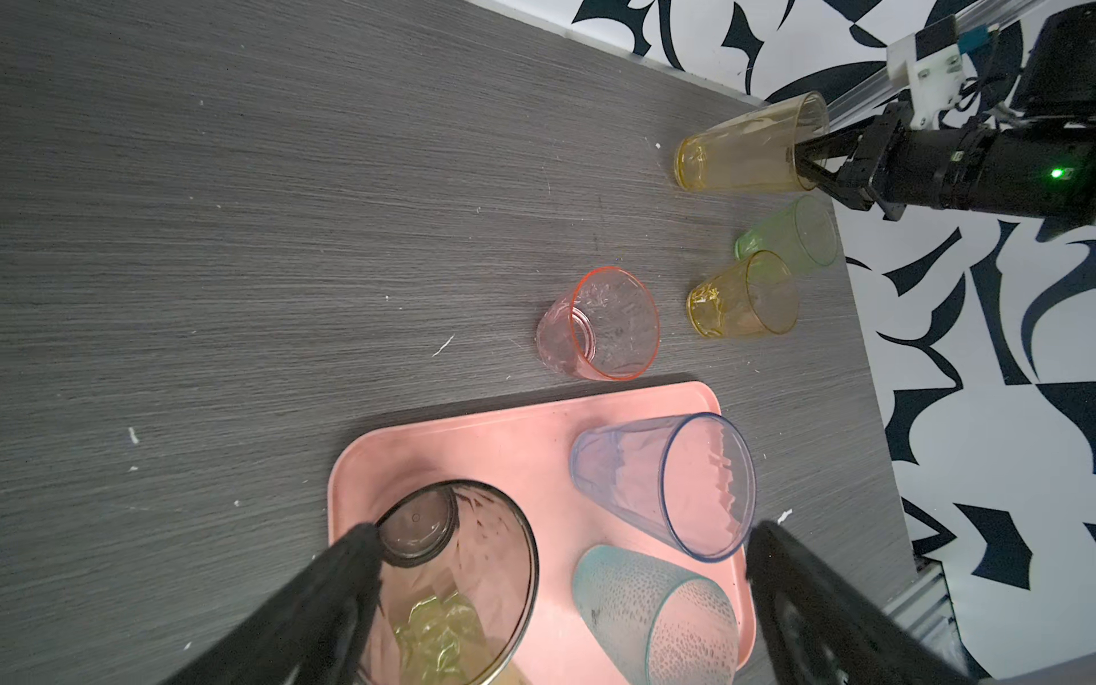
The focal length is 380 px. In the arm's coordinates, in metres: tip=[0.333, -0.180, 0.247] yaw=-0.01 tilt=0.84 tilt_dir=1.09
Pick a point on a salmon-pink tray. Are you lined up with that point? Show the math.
Salmon-pink tray: pixel (508, 448)
Where the gripper would land if lowered vertically: (465, 496)
Gap right in the picture ≈ 0.068 m
Gap up in the picture ≈ 0.016 m
Picture right, in the arm's axes = (cos(yaw), sin(yaw)) = (cos(-0.01), sin(-0.01)) = (1.000, -0.010)
Picture up, in the arm's axes = (-sin(yaw), cos(yaw)) = (0.010, 1.000)
Move = gap right · picture right + gap up · picture up = 0.068 · (1.000, -0.010) + 0.016 · (0.010, 1.000) = (0.068, 0.015) m
Target = tip + move = (0.333, -0.180) + (0.068, 0.015) = (0.401, -0.165) m
Distance to move = √(0.068² + 0.015²) = 0.070 m
Lined up (within 0.02 m)? 0.070 ≥ 0.02, so no
